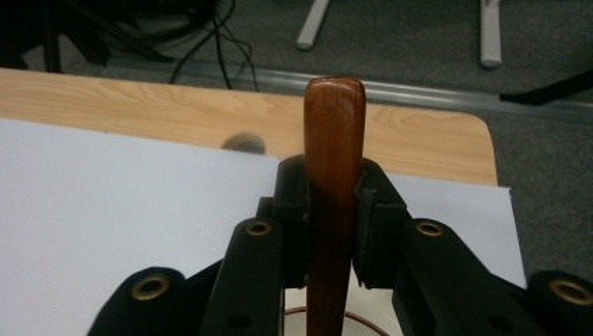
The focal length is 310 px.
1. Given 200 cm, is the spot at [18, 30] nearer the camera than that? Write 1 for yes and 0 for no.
1
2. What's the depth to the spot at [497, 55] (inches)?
47.3 in.
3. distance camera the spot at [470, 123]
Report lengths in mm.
324 mm.
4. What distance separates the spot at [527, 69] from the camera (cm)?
121.1 cm.
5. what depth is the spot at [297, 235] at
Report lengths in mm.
74 mm.
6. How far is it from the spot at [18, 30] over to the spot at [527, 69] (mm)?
2026 mm.
